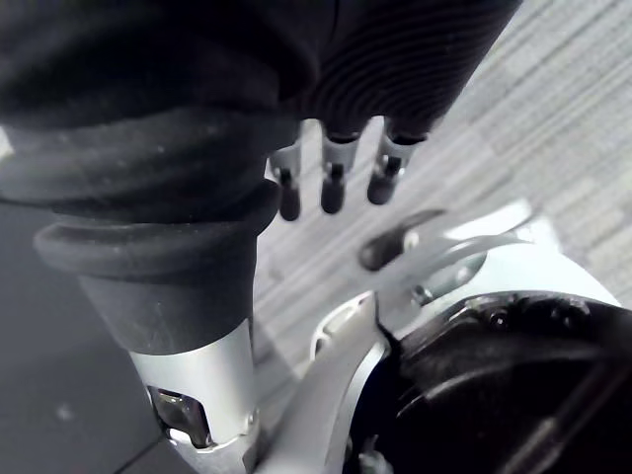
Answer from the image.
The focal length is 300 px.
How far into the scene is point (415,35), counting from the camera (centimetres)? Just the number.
6.6
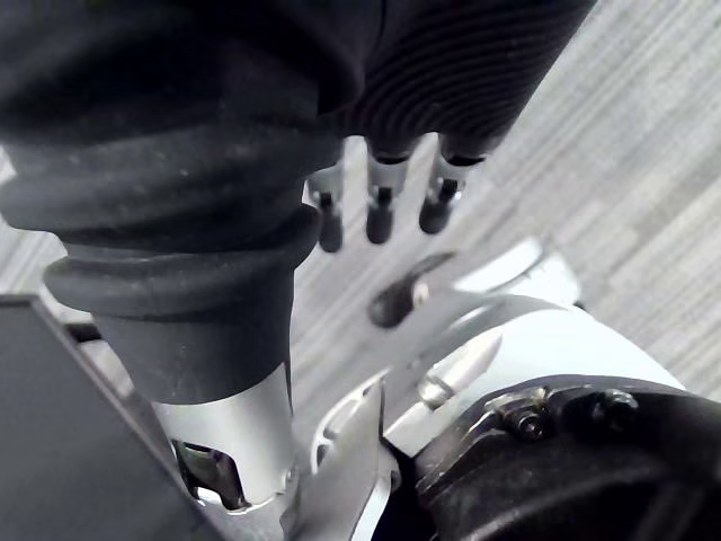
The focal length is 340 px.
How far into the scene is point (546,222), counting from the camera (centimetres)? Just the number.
49.0
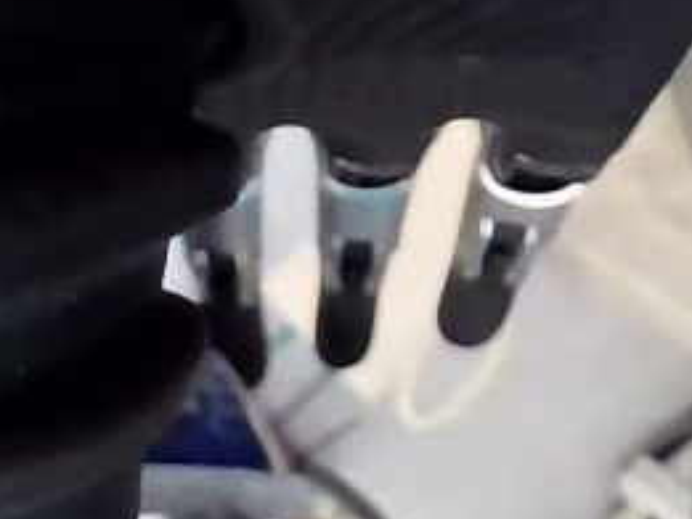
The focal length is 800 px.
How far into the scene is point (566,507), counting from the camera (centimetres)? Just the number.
107.6
